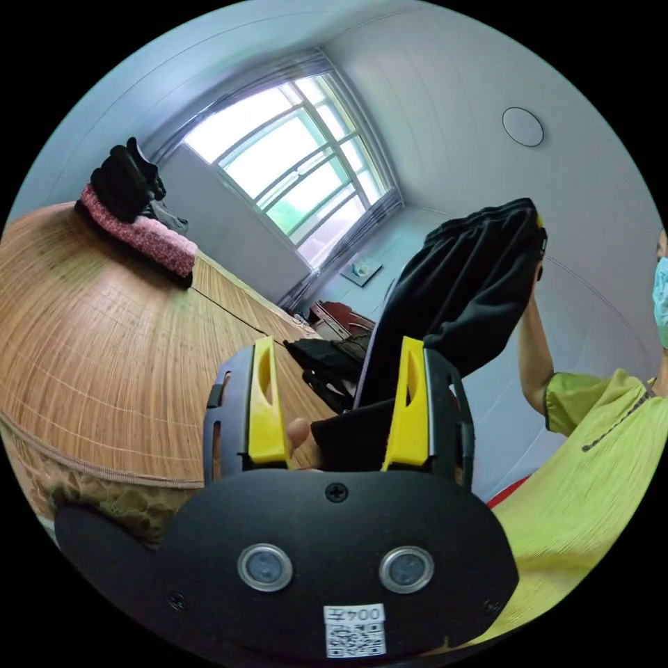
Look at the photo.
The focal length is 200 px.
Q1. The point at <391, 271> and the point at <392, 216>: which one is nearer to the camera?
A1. point at <391, 271>

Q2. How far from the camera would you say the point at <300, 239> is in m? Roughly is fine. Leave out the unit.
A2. 2.7

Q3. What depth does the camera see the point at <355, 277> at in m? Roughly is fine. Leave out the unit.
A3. 3.0

